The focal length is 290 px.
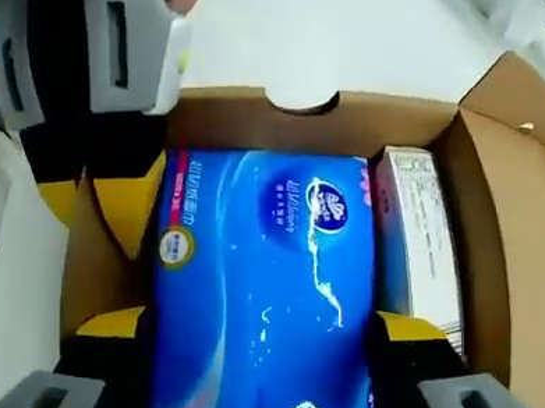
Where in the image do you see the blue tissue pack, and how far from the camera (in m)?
(262, 288), 0.109 m

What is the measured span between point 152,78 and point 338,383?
126 mm

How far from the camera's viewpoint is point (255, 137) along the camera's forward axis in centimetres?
12.3

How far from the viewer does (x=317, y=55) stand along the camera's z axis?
0.782 ft

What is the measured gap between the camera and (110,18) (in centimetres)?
6.1

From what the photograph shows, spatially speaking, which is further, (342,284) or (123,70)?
(342,284)

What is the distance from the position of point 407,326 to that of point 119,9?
0.140m

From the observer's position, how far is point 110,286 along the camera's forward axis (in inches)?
4.06

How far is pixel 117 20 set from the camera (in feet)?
0.206

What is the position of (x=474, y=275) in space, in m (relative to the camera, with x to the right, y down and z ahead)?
(0.087, 0.032, 0.102)

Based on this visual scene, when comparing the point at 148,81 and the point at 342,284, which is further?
the point at 342,284

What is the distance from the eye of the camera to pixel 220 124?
115 mm

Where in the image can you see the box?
(534, 191)

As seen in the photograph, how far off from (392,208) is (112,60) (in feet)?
0.407

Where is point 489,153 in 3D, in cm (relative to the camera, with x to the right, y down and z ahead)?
(10.0, -2.0, 10.6)

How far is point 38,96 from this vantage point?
0.070m

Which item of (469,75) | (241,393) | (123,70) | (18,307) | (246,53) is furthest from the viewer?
(469,75)

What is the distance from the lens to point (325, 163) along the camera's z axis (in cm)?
13.3

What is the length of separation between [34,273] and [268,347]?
0.552ft
